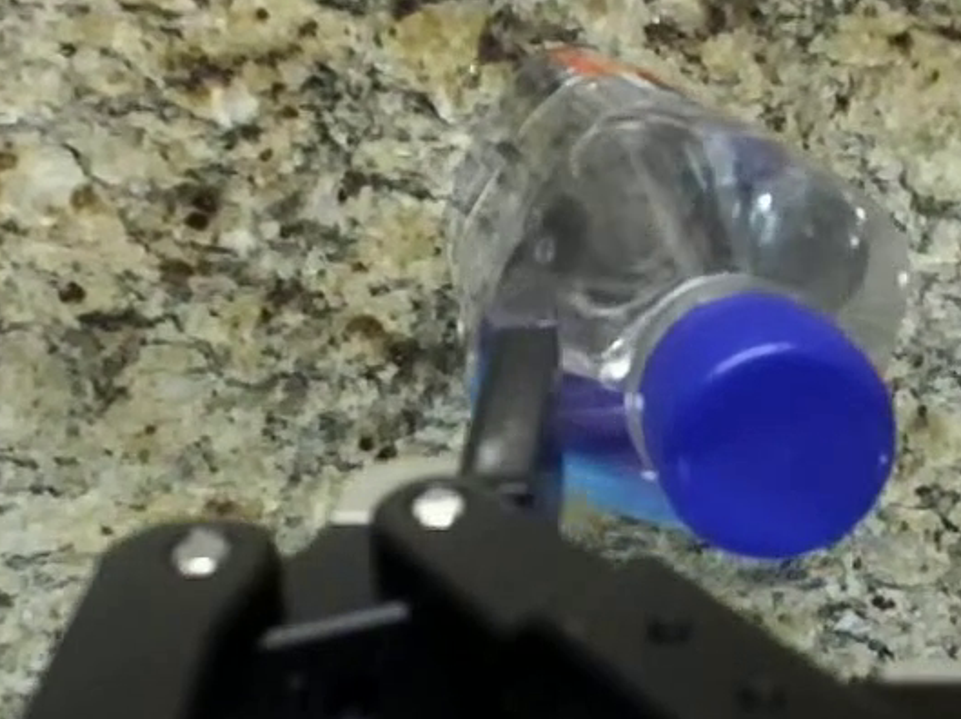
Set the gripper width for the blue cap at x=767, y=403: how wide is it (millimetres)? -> 29
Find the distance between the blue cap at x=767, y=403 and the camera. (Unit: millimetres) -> 160
